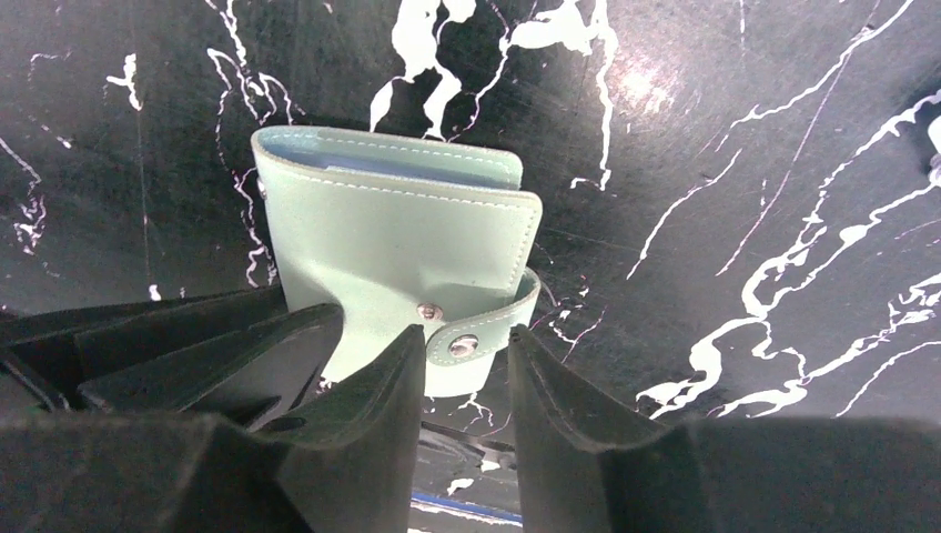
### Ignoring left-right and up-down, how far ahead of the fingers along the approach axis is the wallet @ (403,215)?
Approximately 1.7 centimeters.

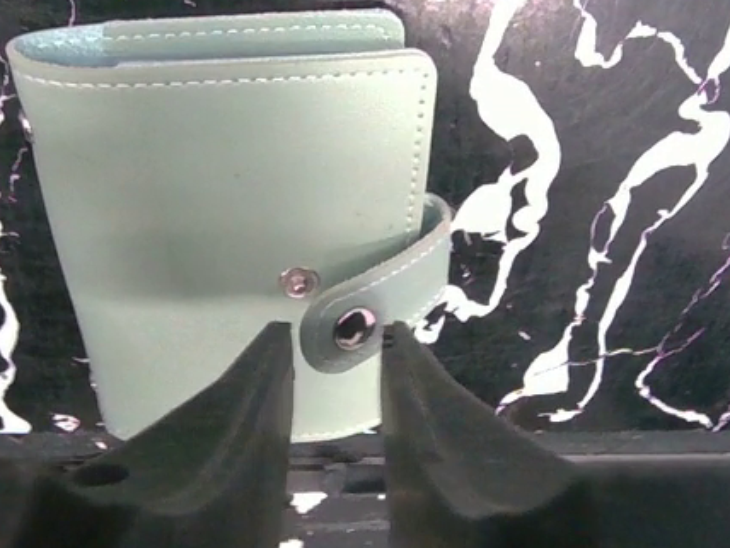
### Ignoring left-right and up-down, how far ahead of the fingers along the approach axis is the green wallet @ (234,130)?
Approximately 2.4 centimeters.

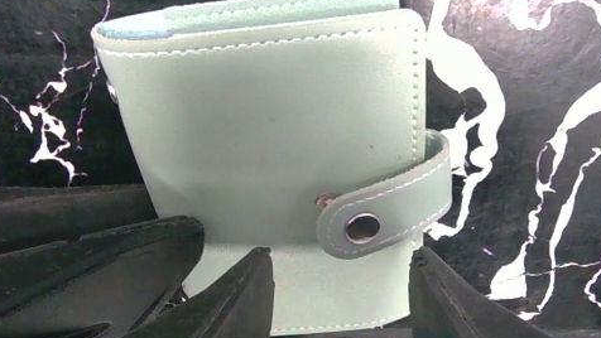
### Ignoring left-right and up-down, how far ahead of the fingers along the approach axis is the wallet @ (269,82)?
Approximately 2.3 centimeters.

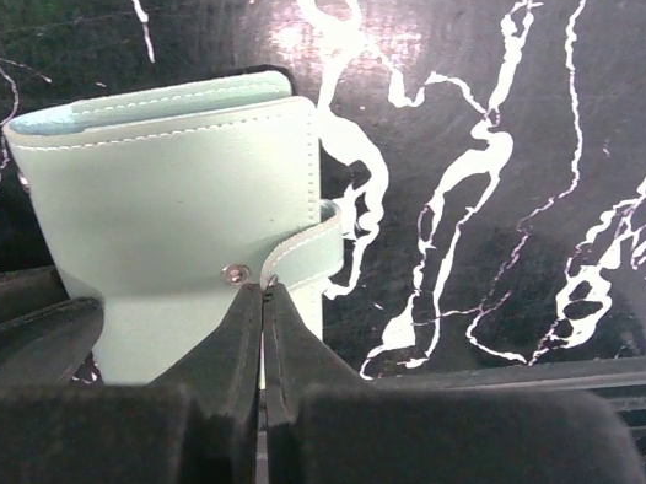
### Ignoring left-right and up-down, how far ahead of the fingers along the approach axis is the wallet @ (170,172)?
Approximately 1.9 centimeters.

